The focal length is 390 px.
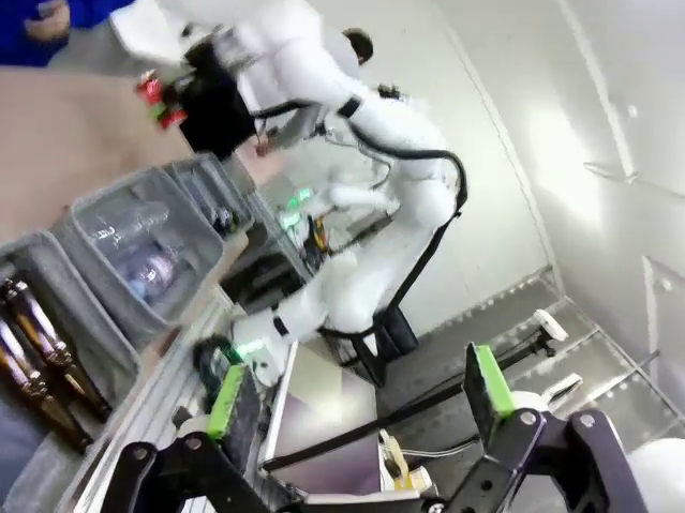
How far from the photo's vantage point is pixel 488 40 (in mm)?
2420

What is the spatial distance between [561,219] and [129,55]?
335.3cm

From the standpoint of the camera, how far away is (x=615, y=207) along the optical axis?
6.801 feet

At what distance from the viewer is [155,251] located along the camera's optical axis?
2.213 ft

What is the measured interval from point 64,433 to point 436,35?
11.559 feet

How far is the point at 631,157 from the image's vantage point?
1.641 meters

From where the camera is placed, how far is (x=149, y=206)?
2.207 feet

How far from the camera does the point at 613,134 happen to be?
1628 mm

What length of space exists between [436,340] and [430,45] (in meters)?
2.982

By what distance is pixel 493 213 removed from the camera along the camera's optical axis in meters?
3.597

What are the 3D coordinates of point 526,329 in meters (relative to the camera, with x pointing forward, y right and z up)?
(3.480, 1.822, -0.716)

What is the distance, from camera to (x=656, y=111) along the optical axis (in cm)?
124.7

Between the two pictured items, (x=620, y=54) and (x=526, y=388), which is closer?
(x=620, y=54)

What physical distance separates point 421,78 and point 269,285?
222.3 centimetres

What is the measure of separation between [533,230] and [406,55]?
2.143 meters

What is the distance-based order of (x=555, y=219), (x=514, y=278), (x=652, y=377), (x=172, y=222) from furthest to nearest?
1. (x=514, y=278)
2. (x=555, y=219)
3. (x=652, y=377)
4. (x=172, y=222)

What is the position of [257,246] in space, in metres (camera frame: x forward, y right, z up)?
(2.092, -0.465, 0.054)

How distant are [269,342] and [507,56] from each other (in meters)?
2.546

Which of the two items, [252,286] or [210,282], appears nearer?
[210,282]

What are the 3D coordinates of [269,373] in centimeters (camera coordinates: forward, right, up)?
(102.9, -20.3, -32.4)

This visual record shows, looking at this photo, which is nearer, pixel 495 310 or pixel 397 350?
pixel 397 350

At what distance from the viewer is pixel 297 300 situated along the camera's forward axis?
1001 mm

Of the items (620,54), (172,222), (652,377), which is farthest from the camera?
(652,377)
